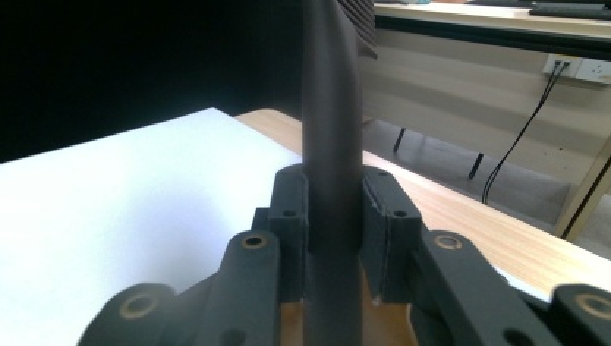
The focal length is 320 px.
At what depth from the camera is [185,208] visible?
0.896ft

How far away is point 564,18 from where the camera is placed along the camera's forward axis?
1.007 m

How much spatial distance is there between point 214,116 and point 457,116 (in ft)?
3.722

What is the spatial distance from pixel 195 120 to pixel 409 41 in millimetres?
1152

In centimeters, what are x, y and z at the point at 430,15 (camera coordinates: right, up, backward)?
(37.5, 47.4, -95.4)

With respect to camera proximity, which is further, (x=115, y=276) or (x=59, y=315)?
(x=115, y=276)

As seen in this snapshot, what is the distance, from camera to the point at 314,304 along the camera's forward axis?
9.5 centimetres

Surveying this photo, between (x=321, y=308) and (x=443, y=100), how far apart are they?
137.9 centimetres

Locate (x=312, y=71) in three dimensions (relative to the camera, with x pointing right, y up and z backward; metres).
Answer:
(0.002, 0.029, -0.092)

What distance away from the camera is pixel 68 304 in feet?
0.634

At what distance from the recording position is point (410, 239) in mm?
76

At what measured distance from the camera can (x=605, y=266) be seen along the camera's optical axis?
0.836 feet

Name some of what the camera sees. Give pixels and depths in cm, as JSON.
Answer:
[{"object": "long dark utensil handle", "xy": [330, 107], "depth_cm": 9.1}]

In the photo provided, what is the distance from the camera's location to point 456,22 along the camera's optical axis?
84.6 centimetres

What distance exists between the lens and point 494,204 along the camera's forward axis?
1404 mm

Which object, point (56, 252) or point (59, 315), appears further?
point (56, 252)

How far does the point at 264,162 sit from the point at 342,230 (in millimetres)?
259

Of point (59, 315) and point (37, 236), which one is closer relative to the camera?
point (59, 315)
